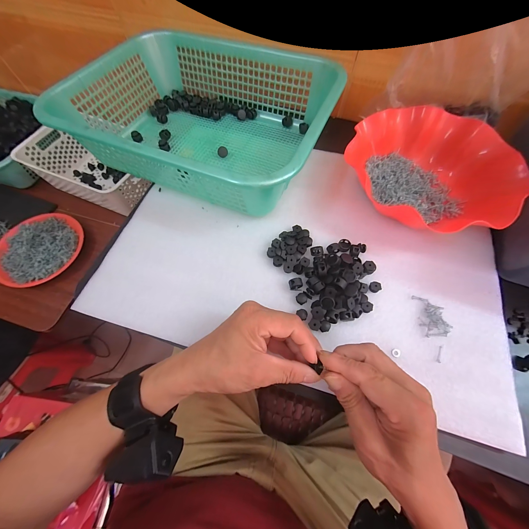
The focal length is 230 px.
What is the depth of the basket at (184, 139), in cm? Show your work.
Endpoints: (54, 84), (301, 169)
Physical span ≈ 41.0 cm
Span in the image = √((301 - 54)² + (169 - 84)²) = 261 px
Distance from the camera = focal length · physical span / span in the image = 230 · 41.0 / 261 = 36.1 cm
